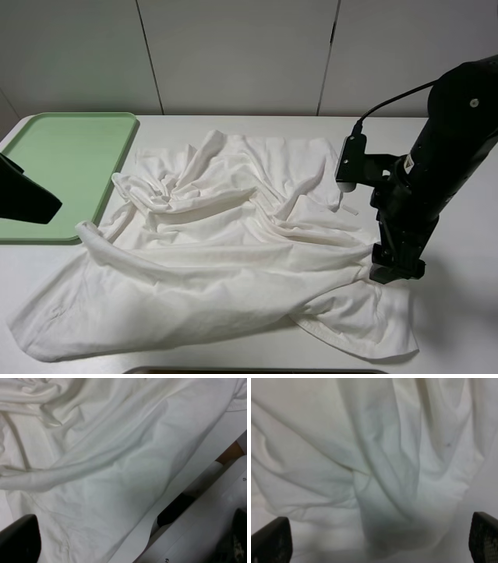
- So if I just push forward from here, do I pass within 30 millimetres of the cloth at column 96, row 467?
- No
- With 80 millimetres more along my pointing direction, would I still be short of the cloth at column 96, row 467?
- Yes
